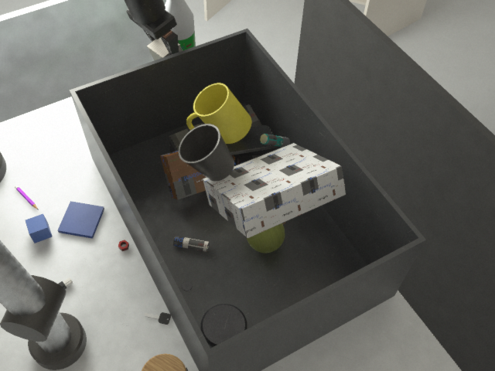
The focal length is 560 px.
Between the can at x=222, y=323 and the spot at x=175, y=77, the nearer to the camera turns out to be the can at x=222, y=323.
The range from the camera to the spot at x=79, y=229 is 1.154 m.
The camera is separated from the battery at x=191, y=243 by 1.125 m.
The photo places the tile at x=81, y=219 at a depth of 1.168 m.
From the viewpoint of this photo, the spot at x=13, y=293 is 0.795 m away.
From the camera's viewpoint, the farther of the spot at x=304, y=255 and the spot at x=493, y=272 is the spot at x=493, y=272.
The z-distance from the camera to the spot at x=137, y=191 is 1.221 m.
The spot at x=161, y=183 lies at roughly 1.234 m from the camera.
